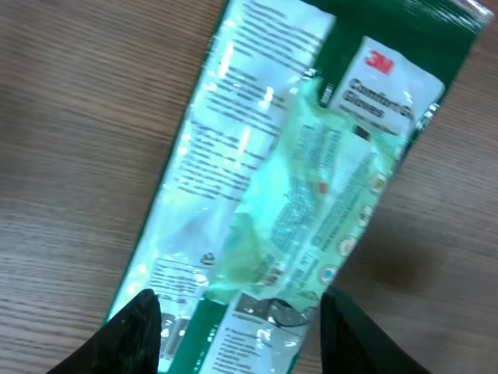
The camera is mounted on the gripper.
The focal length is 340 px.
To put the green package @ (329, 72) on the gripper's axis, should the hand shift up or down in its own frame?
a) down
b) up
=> b
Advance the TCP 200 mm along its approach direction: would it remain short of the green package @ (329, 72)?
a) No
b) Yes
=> a
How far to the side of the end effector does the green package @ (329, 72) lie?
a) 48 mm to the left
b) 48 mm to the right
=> b
